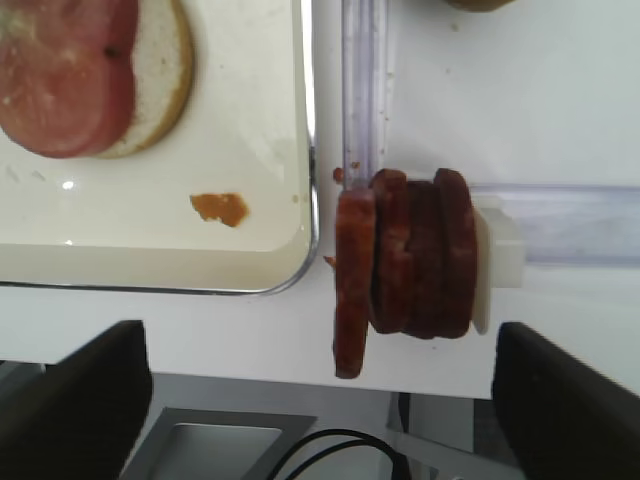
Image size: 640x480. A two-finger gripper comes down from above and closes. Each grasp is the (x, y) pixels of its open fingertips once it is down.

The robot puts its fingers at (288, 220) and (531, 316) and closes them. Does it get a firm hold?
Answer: Yes

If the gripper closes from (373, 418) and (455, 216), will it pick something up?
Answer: No

